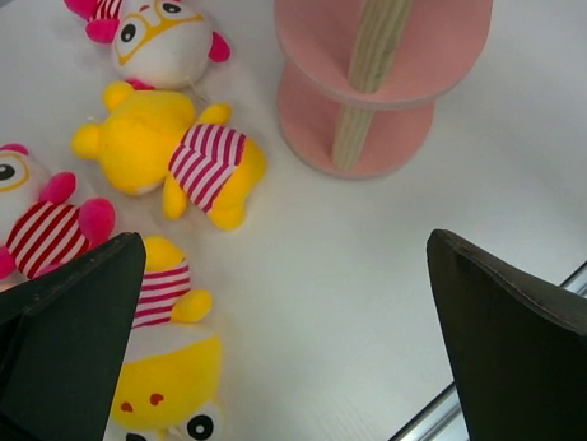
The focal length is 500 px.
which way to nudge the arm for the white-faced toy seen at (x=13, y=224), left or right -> left
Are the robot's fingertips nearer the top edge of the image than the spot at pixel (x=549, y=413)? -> yes
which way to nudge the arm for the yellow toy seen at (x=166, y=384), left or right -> left
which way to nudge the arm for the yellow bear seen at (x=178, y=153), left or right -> left
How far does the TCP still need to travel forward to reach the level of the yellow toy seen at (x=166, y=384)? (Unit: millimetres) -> approx. 57 mm
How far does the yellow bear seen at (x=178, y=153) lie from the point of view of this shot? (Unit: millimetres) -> approx. 500 mm
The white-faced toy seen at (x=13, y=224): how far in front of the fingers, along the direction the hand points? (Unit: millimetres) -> approx. 195 mm
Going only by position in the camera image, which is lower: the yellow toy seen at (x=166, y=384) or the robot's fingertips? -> the yellow toy seen at (x=166, y=384)
